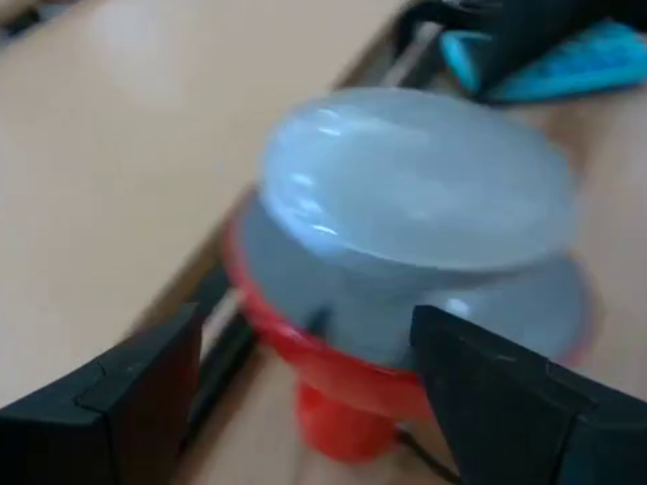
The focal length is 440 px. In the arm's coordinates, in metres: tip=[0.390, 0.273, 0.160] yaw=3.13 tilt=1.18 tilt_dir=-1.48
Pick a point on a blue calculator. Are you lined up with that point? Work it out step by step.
Blue calculator: at (605, 60)
Where the gripper would land if it went straight down: below the picture
Offset right in the picture ≈ 0.253 m
Offset up in the picture ≈ 0.306 m
Picture right, in the arm's axes = (cos(yaw), sin(yaw)) = (cos(3.13), sin(3.13)) = (-1.000, 0.012)
Picture up, in the arm's axes = (-sin(yaw), cos(yaw)) = (-0.012, -1.000)
Move = offset right · picture right + offset up · picture up = 0.253 · (-1.000, 0.012) + 0.306 · (-0.012, -1.000) = (-0.257, -0.303) m
New position = tip + move = (0.390, 0.273) + (-0.257, -0.303) = (0.133, -0.030) m
Length of the move = √((-0.257)² + (-0.303)²) = 0.397 m
Lined up (within 0.02 m)? 0.397 ≥ 0.02, so no
